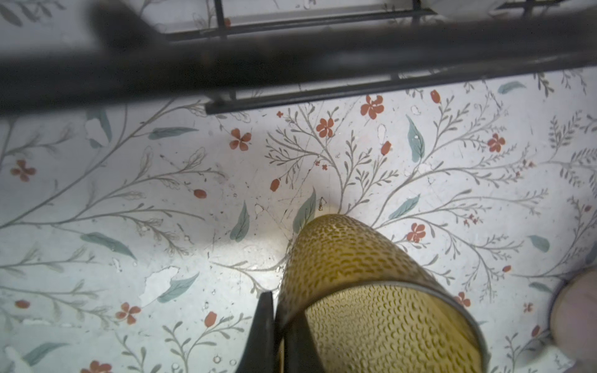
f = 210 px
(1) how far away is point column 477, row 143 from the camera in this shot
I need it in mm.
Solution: Roughly 154 mm from the viewpoint.
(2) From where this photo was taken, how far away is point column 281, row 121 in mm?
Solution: I'd say 136 mm.
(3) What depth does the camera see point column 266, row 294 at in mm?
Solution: Maybe 86 mm.
